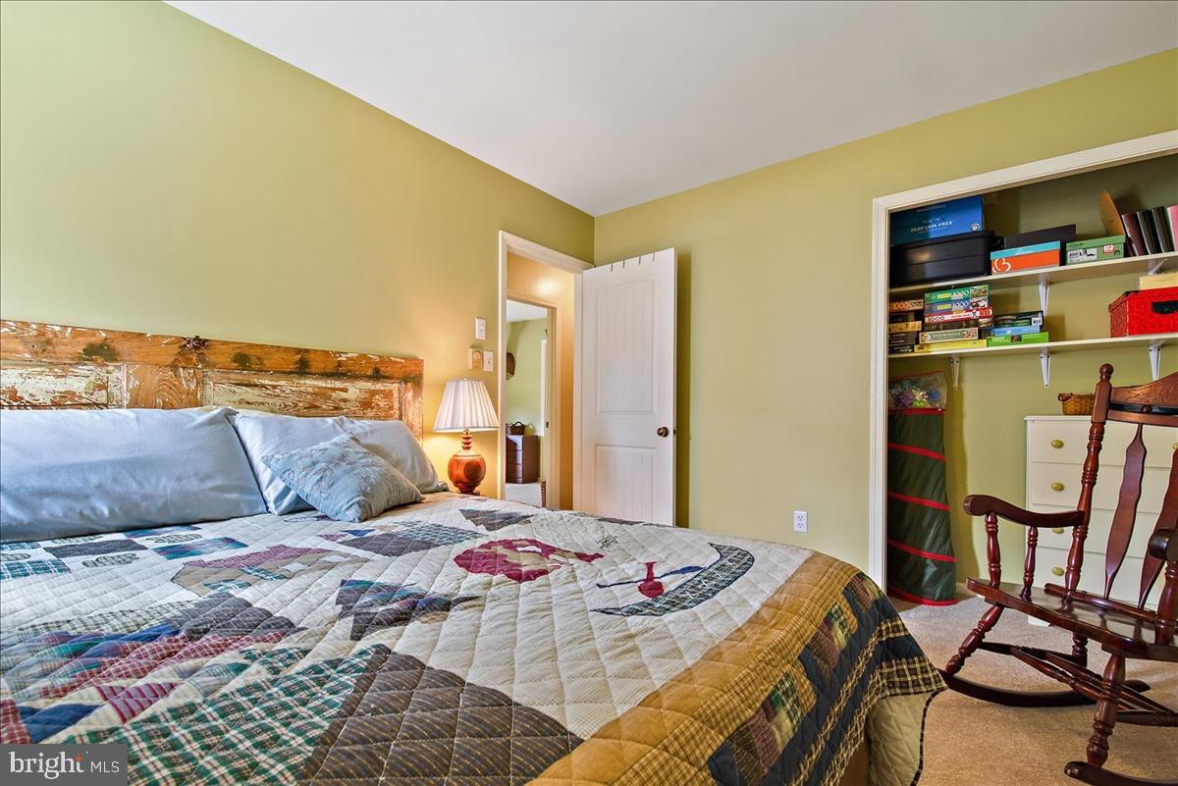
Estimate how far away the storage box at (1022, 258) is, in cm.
259.5
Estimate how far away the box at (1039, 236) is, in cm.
264.7
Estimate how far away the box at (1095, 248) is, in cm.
247.3
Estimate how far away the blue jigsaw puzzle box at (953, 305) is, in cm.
277.0
